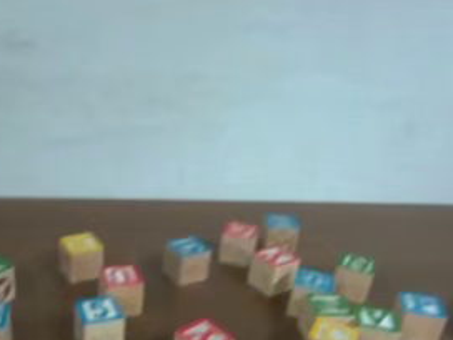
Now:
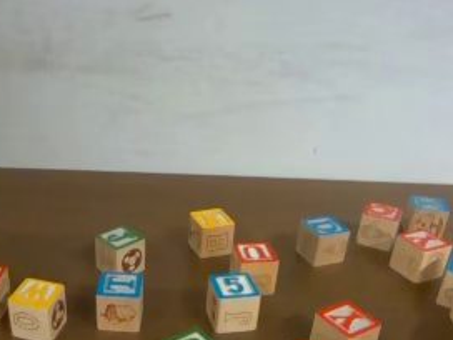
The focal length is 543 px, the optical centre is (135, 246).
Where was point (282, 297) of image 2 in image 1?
[148, 318]
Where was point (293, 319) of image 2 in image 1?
[159, 338]
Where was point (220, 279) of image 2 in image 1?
[86, 304]
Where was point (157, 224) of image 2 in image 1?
[29, 250]
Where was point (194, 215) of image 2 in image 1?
[63, 241]
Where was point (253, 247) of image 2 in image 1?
[120, 270]
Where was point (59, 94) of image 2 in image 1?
out of view
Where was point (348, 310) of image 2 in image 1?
[205, 328]
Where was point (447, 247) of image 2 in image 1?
[295, 262]
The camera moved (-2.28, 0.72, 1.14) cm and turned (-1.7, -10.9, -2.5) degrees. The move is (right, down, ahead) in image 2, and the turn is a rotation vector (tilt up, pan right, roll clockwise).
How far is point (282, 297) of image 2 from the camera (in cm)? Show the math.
In image 1: (148, 318)
Lens distortion: small
Corrected for the turn = (148, 318) rotated by (1.7, 10.9, 2.5) degrees = (250, 306)
Shift in x = 250 − 282 = -32 px
Pixels from centre = 250 − 135 = 115 px
Depth = (focal length × move right − pixels from centre × move ahead) / shift = (543 × (-2.28) − 115 × 1.14) / (-32) = (-1238.04 − 131.1) / (-32) = -1369.14 / (-32) = 42.8 cm
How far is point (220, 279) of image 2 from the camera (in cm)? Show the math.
In image 1: (86, 304)
Lens distortion: small
Corrected for the turn = (86, 304) rotated by (1.7, 10.9, 2.5) degrees = (187, 288)
Shift in x = 187 − 220 = -33 px
Pixels from centre = 187 − 135 = 52 px
Depth = (focal length × move right − pixels from centre × move ahead) / shift = (543 × (-2.28) − 52 × 1.14) / (-33) = (-1238.04 − 59.28) / (-33) = -1297.32 / (-33) = 39.3 cm
